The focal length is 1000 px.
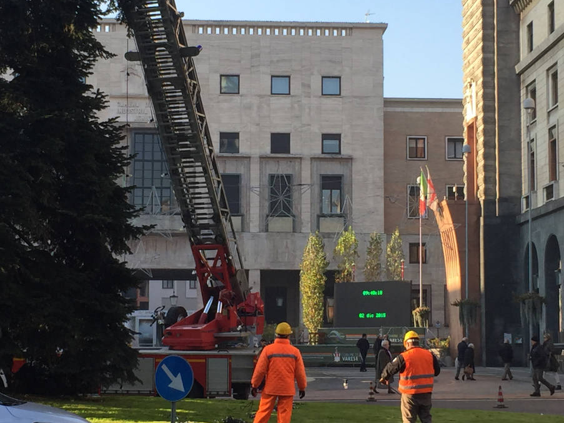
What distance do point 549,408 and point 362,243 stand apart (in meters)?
48.7

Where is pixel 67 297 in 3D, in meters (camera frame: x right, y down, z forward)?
(-4.41, 1.76, 20.61)

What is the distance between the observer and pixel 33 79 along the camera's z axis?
20749mm

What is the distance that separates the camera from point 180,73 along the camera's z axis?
24.6 m

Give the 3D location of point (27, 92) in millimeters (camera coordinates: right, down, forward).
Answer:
(-5282, -2466, 20810)

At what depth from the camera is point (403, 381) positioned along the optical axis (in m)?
14.2

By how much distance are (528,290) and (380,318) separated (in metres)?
8.79

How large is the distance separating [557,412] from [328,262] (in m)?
47.4

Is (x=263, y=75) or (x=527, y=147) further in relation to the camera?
(x=263, y=75)

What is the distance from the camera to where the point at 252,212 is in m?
71.1

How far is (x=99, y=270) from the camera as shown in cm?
2158

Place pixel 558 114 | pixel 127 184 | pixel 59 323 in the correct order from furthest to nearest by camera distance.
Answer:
pixel 127 184, pixel 558 114, pixel 59 323

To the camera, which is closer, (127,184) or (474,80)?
(474,80)

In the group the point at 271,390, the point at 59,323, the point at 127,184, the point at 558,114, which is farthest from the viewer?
the point at 127,184

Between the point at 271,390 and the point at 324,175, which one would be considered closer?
the point at 271,390

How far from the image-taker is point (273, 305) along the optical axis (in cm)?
7755

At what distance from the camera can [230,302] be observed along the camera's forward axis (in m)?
27.0

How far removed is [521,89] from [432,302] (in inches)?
946

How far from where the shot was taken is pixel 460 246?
51627 mm

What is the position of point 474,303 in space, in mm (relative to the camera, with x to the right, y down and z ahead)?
(9614, 4605, 50032)

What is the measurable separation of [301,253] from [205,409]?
50.4m

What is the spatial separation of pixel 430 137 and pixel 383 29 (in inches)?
341

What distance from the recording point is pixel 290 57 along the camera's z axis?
7209 centimetres
